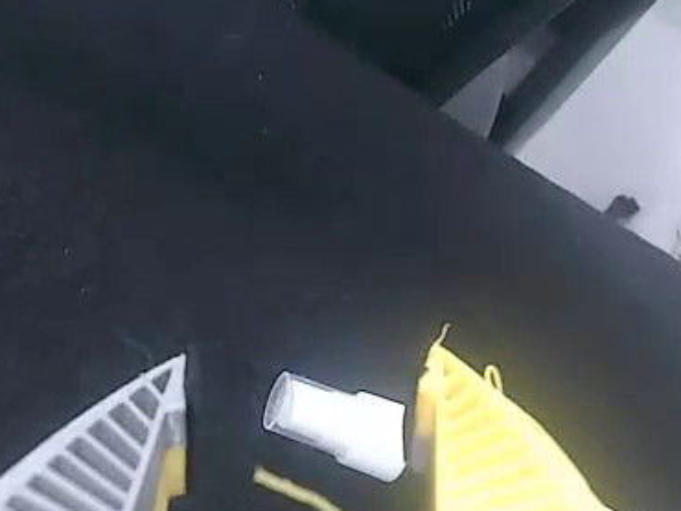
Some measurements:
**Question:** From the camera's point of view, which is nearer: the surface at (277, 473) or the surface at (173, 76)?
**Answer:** the surface at (277, 473)

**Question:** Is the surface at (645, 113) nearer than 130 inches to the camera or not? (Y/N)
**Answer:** Y

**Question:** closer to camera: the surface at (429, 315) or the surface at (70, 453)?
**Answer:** the surface at (70, 453)

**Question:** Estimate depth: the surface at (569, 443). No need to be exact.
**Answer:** 12 inches

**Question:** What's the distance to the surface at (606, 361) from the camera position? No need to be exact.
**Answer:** 14 inches

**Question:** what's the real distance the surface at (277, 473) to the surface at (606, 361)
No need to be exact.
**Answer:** 7 inches

